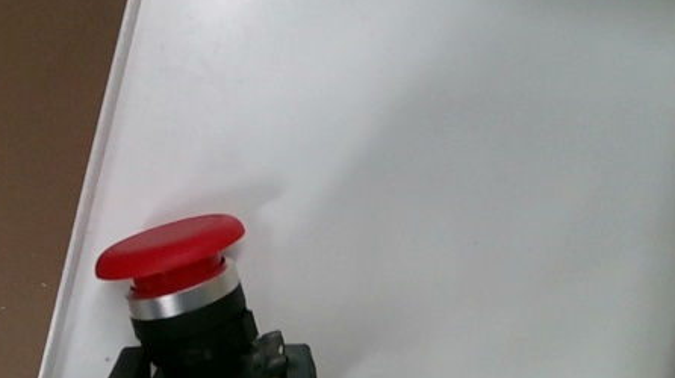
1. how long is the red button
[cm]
3.6 cm
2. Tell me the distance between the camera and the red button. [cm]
14.0 cm
